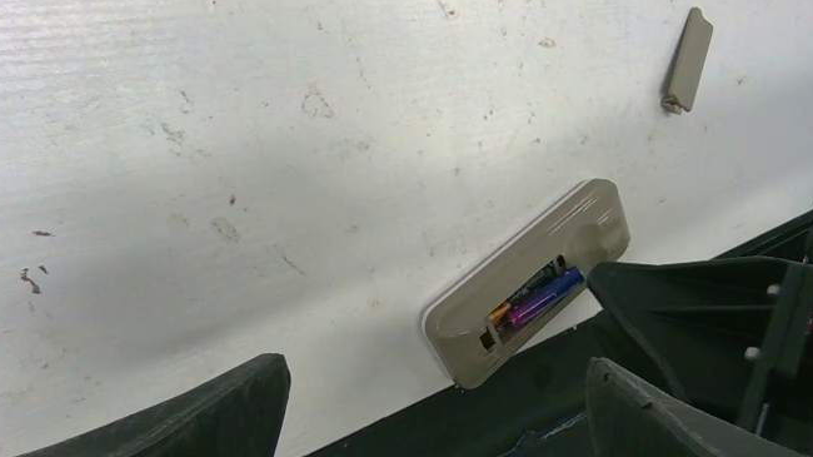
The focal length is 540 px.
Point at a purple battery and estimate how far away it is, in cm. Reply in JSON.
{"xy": [557, 289], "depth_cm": 27.4}
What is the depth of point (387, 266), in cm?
24.5
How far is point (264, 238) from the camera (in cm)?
21.2
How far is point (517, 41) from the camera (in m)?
0.253
